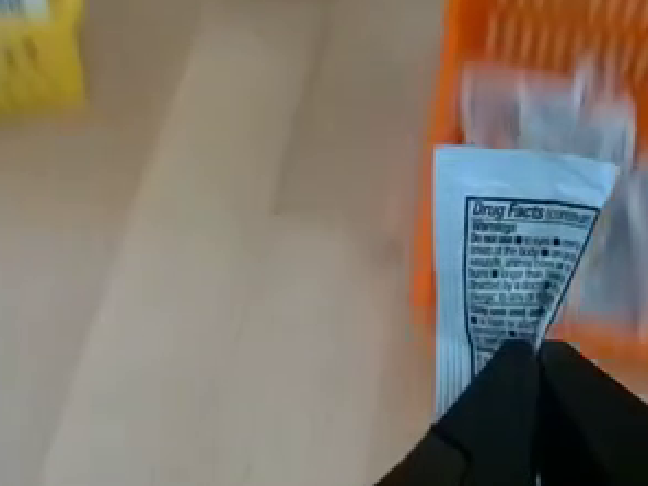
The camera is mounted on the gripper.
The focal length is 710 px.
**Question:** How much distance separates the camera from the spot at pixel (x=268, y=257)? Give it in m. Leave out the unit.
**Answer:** 0.252

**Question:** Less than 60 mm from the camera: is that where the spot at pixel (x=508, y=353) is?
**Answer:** No.

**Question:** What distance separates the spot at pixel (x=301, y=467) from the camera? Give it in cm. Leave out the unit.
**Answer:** 22.1

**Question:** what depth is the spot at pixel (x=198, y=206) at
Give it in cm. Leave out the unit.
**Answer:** 26.1

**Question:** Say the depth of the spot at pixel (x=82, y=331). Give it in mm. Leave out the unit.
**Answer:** 241

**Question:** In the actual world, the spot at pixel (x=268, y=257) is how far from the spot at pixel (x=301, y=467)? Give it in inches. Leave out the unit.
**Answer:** 2.8

